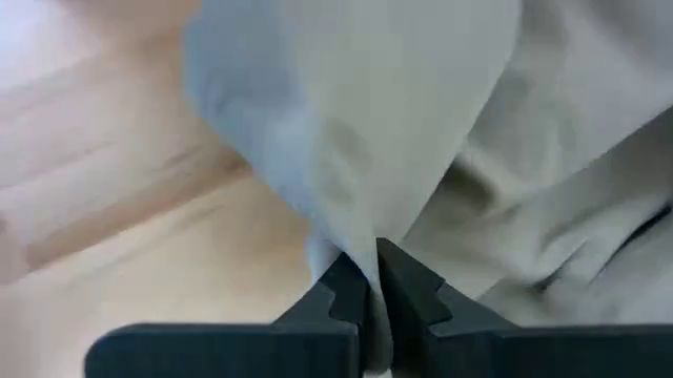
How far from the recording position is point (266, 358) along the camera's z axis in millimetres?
36

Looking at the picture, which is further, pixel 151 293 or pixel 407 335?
pixel 151 293

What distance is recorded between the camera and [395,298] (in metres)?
0.076

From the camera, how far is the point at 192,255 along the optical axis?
0.623ft

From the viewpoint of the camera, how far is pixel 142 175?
185 mm

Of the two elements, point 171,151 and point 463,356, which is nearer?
point 463,356

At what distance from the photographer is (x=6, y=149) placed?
17.5cm

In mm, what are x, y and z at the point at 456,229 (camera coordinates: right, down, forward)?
(73, 23, 212)

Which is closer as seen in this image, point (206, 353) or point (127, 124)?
point (206, 353)

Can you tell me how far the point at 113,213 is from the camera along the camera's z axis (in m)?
0.183

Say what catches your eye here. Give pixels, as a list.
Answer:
- khaki cloth (352, 227)

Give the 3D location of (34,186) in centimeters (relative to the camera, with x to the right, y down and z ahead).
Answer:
(-16.1, -0.3, 17.7)

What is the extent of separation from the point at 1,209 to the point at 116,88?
0.279ft

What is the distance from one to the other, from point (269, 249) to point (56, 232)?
11.2 centimetres

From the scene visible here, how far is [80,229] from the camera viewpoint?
0.181 meters

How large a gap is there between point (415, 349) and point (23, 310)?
0.215 m

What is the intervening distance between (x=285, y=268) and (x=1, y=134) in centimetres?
16.3

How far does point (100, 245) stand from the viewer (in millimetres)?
182
